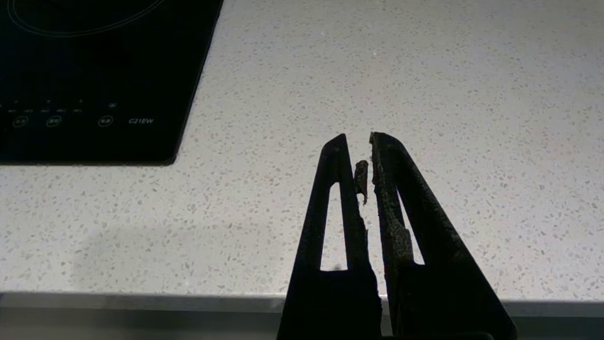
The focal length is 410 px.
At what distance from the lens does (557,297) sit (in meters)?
0.25

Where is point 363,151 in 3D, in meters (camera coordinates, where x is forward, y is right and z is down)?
(0.323, 0.049, -0.015)

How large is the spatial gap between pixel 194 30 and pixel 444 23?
258 mm

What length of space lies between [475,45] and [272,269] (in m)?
0.29

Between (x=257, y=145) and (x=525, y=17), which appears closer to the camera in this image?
(x=257, y=145)

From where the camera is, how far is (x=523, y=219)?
11.06 inches

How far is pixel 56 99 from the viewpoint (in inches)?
14.94

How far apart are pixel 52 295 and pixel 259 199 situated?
152mm

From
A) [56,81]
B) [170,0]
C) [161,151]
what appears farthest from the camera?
[170,0]

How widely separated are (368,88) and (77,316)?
0.30 metres

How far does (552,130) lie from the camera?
0.32 m

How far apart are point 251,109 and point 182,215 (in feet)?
0.36

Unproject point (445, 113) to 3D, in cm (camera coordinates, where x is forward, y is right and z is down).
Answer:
(33.8, 12.2, -4.8)

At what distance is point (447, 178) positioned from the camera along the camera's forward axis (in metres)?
0.30

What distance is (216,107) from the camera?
36.2 centimetres

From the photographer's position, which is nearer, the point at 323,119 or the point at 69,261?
the point at 69,261

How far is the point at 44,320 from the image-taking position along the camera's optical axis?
13.24 inches

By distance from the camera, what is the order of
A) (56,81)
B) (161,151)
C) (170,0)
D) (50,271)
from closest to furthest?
(50,271) → (161,151) → (56,81) → (170,0)

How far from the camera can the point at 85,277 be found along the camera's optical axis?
0.29 meters

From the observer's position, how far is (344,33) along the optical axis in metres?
0.41

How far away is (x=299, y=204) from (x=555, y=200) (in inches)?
7.49

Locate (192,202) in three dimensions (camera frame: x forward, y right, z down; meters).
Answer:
(0.312, -0.081, 0.024)

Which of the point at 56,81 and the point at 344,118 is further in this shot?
the point at 56,81
